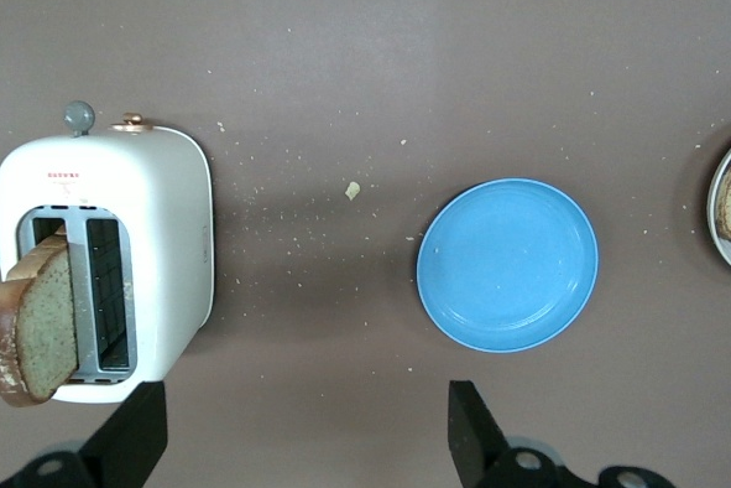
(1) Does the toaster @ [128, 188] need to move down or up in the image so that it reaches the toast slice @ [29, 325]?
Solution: down
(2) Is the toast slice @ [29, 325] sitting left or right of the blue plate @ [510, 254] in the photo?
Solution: left
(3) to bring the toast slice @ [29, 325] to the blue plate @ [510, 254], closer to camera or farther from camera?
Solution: farther
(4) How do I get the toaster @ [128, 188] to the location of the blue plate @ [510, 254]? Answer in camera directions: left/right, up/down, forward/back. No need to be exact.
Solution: right 0.35 metres, down 0.07 metres, forward 0.17 metres
